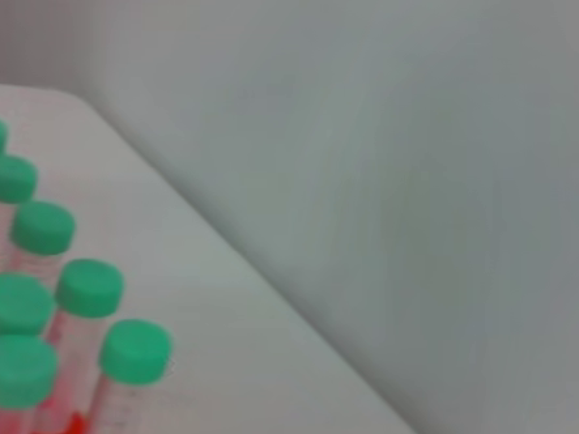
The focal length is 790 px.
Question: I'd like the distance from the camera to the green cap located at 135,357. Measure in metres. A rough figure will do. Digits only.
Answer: 0.26

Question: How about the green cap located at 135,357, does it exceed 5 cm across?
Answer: No

